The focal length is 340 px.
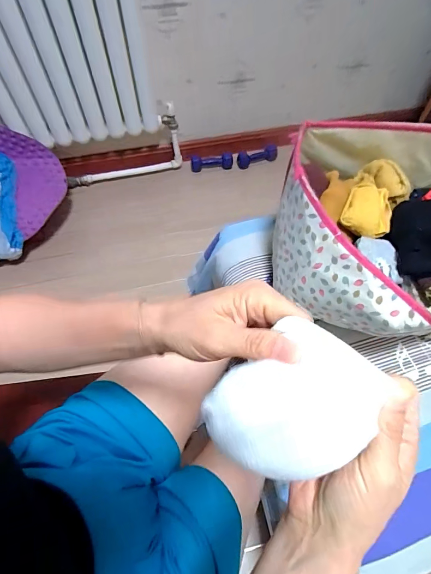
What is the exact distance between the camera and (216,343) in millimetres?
198

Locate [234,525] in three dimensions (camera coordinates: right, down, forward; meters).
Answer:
(0.026, 0.327, 0.430)

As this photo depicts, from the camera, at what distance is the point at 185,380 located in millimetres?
552

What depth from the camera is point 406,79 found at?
5.833 ft

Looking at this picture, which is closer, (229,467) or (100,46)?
(229,467)

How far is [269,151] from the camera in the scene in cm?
182.6

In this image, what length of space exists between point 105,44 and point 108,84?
151 millimetres

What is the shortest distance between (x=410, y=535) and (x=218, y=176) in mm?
1627

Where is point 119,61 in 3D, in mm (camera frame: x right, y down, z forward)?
(-344, -798, 1287)

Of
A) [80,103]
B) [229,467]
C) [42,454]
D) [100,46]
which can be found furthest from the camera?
[80,103]

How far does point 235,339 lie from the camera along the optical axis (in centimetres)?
19.4

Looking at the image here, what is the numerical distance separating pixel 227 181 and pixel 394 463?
169.1 centimetres

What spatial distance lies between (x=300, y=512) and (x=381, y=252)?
45.6cm

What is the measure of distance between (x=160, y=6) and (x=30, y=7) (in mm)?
470

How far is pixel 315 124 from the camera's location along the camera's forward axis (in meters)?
0.59

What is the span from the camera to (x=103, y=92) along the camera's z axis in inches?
54.92

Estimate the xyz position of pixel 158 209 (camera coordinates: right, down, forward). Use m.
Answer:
(-0.269, -0.359, 1.633)

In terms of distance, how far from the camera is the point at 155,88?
1.57 metres

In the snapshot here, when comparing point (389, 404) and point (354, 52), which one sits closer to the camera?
point (389, 404)

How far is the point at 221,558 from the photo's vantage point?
40.3cm

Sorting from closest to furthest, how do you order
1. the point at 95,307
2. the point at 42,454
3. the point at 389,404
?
1. the point at 389,404
2. the point at 95,307
3. the point at 42,454

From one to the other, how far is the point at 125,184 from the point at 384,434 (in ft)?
5.66

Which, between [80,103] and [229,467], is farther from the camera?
[80,103]
